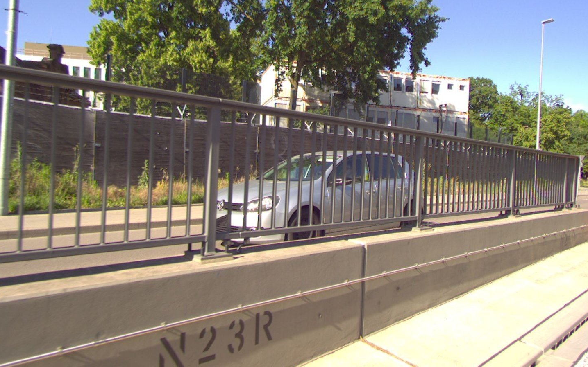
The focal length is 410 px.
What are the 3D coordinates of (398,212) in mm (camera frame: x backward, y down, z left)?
(-6837, 468, -1731)

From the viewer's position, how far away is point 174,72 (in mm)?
32454

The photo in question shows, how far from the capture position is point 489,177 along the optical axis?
538 centimetres

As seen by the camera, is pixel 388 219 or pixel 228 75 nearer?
pixel 388 219

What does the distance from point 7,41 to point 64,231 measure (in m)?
3.62

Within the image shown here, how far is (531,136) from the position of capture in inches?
1944

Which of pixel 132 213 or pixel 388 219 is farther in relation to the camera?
pixel 132 213

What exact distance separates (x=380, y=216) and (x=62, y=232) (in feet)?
16.7

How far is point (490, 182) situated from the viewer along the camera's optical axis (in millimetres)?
5366

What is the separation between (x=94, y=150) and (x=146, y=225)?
356 centimetres

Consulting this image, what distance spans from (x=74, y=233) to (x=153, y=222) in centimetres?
139

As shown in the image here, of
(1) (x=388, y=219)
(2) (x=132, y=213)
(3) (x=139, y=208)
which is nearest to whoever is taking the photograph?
(1) (x=388, y=219)

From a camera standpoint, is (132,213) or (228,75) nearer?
(132,213)

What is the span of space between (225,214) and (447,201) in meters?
3.09

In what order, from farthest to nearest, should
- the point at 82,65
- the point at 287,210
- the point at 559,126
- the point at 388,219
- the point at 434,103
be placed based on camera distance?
1. the point at 82,65
2. the point at 559,126
3. the point at 434,103
4. the point at 388,219
5. the point at 287,210

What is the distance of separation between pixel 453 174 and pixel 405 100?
30.1 metres

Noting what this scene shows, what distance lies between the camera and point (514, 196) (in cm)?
591

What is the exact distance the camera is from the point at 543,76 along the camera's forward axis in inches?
969

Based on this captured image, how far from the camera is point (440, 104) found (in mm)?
33949

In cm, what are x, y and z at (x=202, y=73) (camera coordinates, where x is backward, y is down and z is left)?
(-3633, -962, 835)

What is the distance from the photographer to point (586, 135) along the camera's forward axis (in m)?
60.4

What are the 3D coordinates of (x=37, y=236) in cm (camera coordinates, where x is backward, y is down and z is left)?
(-630, 78, 397)

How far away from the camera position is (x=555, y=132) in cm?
4622
